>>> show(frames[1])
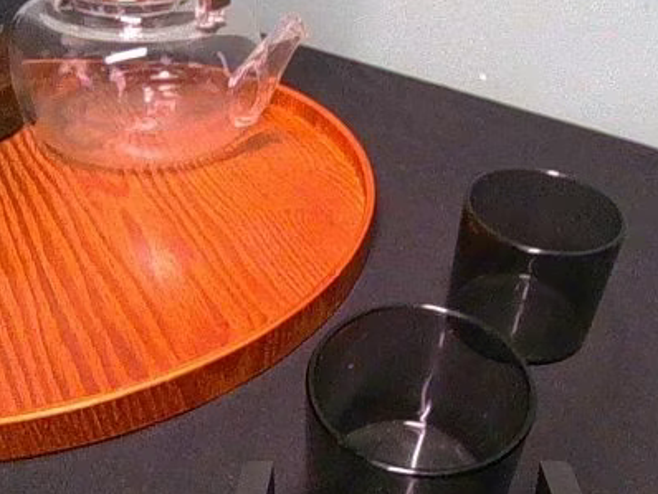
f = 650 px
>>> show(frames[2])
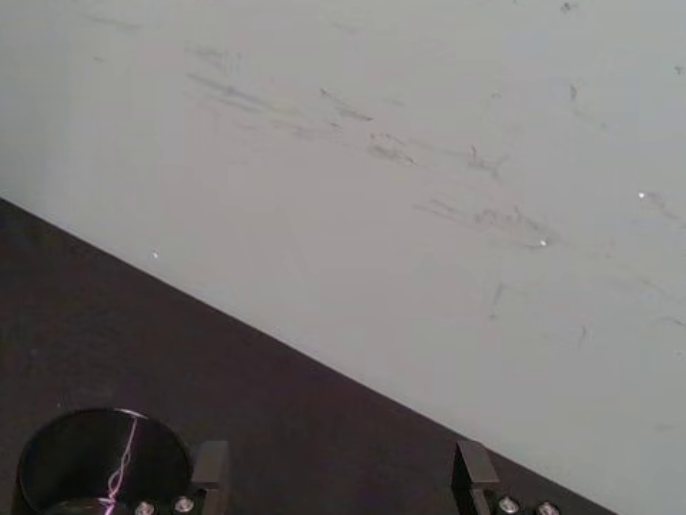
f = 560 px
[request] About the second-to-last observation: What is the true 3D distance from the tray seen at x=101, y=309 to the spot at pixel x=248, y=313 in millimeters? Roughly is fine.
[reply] 63
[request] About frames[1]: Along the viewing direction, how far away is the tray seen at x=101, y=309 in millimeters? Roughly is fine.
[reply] 288
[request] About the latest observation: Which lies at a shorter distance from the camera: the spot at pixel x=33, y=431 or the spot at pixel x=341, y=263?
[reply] spot at pixel x=33, y=431
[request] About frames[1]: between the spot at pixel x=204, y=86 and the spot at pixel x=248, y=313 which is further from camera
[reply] spot at pixel x=204, y=86
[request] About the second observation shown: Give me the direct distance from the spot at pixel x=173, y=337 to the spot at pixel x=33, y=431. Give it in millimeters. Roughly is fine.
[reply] 128
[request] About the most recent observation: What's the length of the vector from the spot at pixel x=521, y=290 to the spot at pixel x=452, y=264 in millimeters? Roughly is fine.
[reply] 50
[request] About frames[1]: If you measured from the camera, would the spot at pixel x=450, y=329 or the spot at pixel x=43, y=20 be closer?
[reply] spot at pixel x=450, y=329
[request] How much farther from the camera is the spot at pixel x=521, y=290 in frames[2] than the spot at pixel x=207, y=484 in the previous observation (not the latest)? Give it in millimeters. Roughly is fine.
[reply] 172
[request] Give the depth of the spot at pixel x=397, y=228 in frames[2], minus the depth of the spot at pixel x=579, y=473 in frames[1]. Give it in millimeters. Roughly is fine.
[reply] 181
